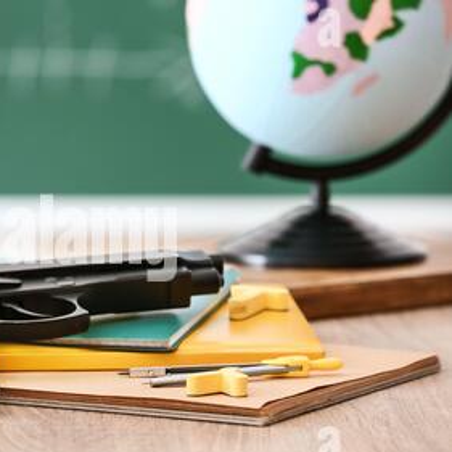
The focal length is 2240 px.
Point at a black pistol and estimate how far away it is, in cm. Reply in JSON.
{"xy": [4, 309], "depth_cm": 115.3}
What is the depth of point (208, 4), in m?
1.36
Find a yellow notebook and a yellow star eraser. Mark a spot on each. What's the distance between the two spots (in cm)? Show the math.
Yellow notebook: at (190, 353), depth ≈ 112.7 cm
Yellow star eraser: at (217, 383), depth ≈ 106.8 cm
Gap in the image plane ≈ 1.6 cm
Depth gap = 112.7 - 106.8 = 5.9 cm
Distance = sqrt(gap in the image plane^2 + depth gap^2) = sqrt(1.6^2 + 5.9^2) = 6.1 cm
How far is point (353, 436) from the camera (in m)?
1.04
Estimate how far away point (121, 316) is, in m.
1.19
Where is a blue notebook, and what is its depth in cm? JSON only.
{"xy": [100, 327], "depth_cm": 115.7}
